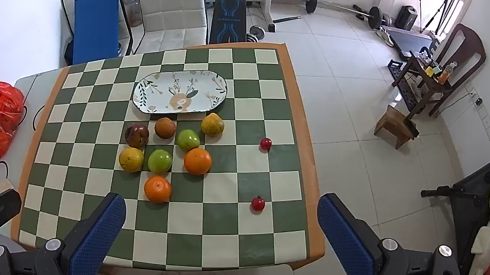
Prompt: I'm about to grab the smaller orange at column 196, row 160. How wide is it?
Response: approx. 6.4 centimeters

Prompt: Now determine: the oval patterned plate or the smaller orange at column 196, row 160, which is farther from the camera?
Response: the oval patterned plate

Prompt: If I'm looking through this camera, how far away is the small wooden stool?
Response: approx. 125.8 centimeters

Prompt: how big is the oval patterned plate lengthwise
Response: approx. 28.4 centimeters

